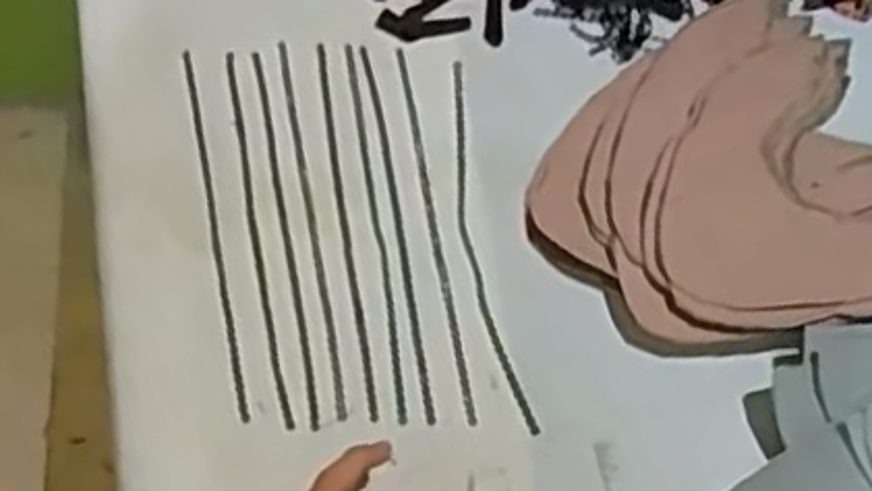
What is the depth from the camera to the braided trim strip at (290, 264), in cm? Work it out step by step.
Edge pixels: (256, 56), (318, 429)
Real size parallel to the image plane ≈ 21.8 cm
Size in pixels = √((318 − 256)² + (429 − 56)²) = 378 px
Focal length ≈ 1210 px
Depth = focal length × real size ÷ size in pixels = 1210 × 21.8 ÷ 378 = 69.8 cm
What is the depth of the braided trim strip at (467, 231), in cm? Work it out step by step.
Edge pixels: (453, 64), (532, 435)
Real size parallel to the image plane ≈ 21.9 cm
Size in pixels = √((532 − 453)² + (435 − 64)²) = 379 px
Depth = focal length × real size ÷ size in pixels = 1210 × 21.9 ÷ 379 = 69.9 cm
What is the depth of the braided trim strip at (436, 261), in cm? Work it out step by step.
Edge pixels: (398, 53), (471, 424)
Real size parallel to the image plane ≈ 21.9 cm
Size in pixels = √((471 − 398)² + (424 − 53)²) = 378 px
Depth = focal length × real size ÷ size in pixels = 1210 × 21.9 ÷ 378 = 70.1 cm
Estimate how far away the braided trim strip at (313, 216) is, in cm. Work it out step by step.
Edge pixels: (284, 46), (342, 419)
Real size parallel to the image plane ≈ 21.9 cm
Size in pixels = √((342 − 284)² + (419 − 46)²) = 377 px
Depth = focal length × real size ÷ size in pixels = 1210 × 21.9 ÷ 377 = 70.3 cm
